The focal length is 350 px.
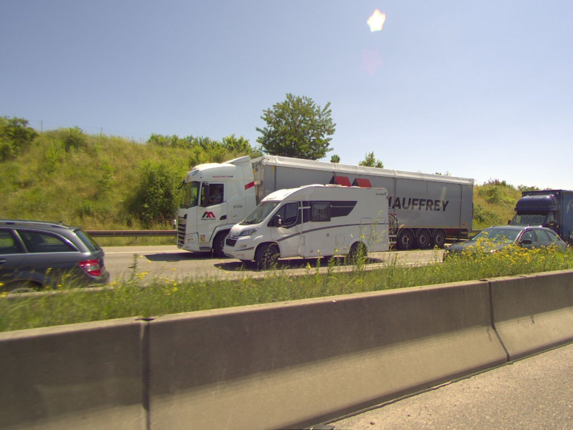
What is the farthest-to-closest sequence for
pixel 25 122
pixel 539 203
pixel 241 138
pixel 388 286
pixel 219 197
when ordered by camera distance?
pixel 241 138, pixel 25 122, pixel 539 203, pixel 219 197, pixel 388 286

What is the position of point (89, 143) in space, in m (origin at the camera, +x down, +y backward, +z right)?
(-5.42, -29.27, -15.59)

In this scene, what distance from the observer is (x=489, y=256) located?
424cm

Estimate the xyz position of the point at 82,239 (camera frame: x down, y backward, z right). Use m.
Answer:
(0.37, -5.73, -3.17)

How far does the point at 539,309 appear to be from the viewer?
4.18 m

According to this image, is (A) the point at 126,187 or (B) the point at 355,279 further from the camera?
(A) the point at 126,187

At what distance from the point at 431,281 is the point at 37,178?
88.2 ft

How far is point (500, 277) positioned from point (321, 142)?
33327mm

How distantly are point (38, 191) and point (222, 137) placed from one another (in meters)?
20.5

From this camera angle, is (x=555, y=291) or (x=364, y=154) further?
(x=364, y=154)

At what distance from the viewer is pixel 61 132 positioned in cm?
2847

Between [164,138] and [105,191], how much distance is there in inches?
564

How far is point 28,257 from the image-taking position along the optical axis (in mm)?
5260

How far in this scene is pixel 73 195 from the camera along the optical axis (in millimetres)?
22780

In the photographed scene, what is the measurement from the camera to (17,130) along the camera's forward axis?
2604 centimetres

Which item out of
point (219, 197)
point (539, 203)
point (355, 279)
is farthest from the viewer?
point (539, 203)

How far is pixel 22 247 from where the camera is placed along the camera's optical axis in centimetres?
650

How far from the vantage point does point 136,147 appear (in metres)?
31.0

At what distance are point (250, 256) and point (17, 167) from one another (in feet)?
68.9

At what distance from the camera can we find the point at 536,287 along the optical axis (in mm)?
4217

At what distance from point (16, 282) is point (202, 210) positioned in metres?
8.43

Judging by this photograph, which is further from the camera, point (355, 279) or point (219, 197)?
point (219, 197)

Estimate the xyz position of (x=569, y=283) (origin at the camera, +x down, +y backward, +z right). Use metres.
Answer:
(0.91, -4.58, 3.89)
